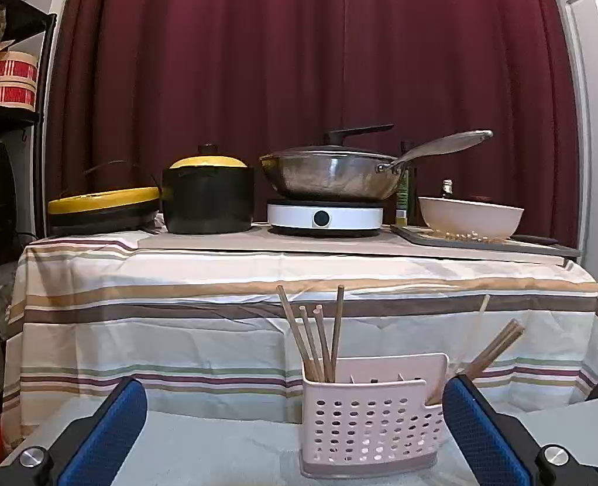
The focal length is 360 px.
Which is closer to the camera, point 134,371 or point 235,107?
point 134,371

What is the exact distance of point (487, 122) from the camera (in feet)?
3.302

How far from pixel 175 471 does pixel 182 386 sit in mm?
241

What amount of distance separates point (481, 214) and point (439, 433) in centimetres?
40.9

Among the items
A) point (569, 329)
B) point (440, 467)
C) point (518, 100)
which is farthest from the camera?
point (518, 100)

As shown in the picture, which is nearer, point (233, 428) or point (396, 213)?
point (233, 428)

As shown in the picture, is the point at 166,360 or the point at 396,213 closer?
the point at 166,360

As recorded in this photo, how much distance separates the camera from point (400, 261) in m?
0.616

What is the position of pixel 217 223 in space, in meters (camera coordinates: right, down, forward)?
(-0.174, -0.043, 0.758)

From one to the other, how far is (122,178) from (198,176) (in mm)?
511

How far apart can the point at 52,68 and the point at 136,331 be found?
97.4 centimetres

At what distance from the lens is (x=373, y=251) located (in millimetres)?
638

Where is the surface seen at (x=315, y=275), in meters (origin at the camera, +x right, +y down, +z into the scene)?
(0.026, 0.052, 0.589)

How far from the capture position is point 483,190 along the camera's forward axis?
1045mm

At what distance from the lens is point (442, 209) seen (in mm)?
664

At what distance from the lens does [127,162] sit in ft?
3.491

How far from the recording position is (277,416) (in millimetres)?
599

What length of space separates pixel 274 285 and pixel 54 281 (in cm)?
48.4

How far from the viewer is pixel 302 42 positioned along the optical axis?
40.20 inches

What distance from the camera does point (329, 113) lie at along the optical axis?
1.054 meters

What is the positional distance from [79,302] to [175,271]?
0.755 feet

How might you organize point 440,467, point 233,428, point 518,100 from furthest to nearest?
point 518,100, point 233,428, point 440,467

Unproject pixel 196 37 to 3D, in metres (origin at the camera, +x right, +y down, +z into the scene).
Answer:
(-0.326, -0.677, 1.004)
